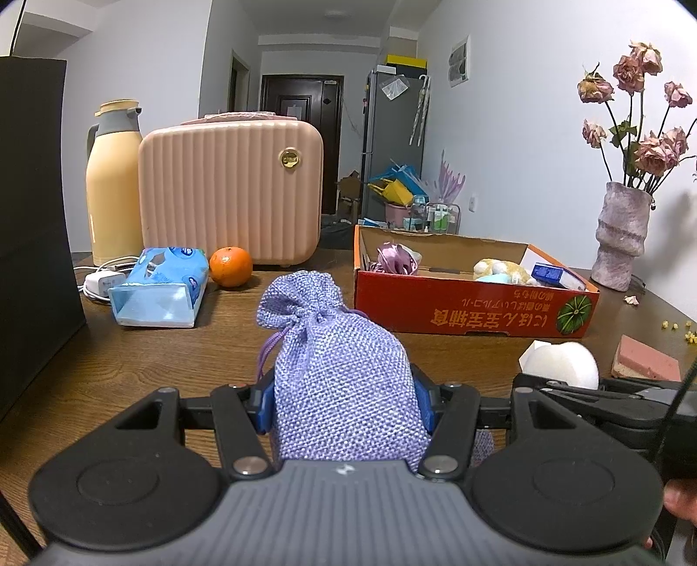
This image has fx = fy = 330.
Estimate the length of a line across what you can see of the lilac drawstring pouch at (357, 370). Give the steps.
Real size ≈ 5.1 cm
Opposite edges: (274, 385), (408, 361)
Size in pixels = √((408 − 274)² + (385 − 361)²) = 136 px
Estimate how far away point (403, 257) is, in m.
0.447
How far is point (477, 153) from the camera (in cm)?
177.2
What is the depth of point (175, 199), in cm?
44.7
